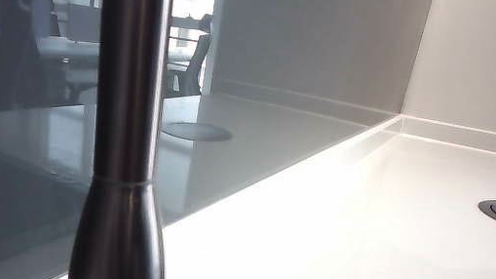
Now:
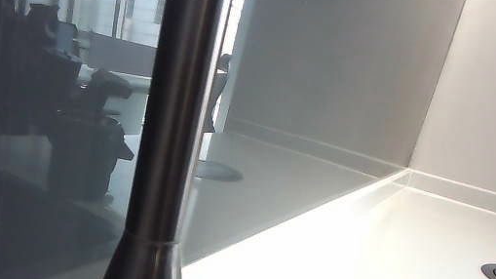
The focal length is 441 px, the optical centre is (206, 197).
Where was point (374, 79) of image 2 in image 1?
[360, 20]
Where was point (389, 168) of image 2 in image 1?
[380, 115]
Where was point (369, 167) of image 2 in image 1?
[360, 116]
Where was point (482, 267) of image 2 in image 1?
[479, 204]
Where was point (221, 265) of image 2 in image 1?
[213, 220]
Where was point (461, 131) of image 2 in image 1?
[452, 71]
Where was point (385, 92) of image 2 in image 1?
[372, 33]
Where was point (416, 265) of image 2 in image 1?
[413, 208]
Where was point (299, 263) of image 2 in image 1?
[295, 215]
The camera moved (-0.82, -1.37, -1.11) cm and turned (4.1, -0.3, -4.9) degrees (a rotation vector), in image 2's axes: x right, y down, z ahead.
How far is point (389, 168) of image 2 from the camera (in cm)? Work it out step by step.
Same point in image 1: (380, 115)
Lens distortion: small
Without the rotation = (380, 115) rotated by (-4.1, 0.3, 4.9) degrees = (386, 162)
Disparity in y = 162 - 168 = -6 px, too small to triangulate
Depth by eye ≈ 102.7 cm
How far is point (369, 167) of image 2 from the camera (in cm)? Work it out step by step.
Same point in image 1: (360, 116)
Lens distortion: small
Without the rotation = (360, 116) rotated by (-4.1, 0.3, 4.9) degrees = (366, 161)
Disparity in y = 161 - 167 = -6 px, too small to triangulate
Depth by eye ≈ 86.4 cm
